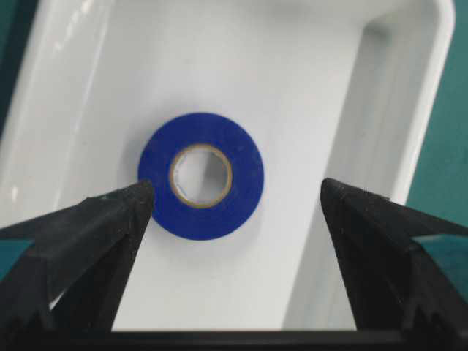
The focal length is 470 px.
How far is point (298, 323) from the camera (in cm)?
29.6
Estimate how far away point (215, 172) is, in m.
0.287
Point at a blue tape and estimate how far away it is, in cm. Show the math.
Position in the image: (187, 222)
Edges: (180, 116), (225, 234)
Apparent size = sqrt((225 - 180)^2 + (234 - 116)^2) = 126 px
Physical size ≈ 7.5 cm
Distance from the camera = focal length * physical size / apparent size = 470 * 7.5 / 126 = 28.0 cm
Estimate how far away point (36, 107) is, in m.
0.273
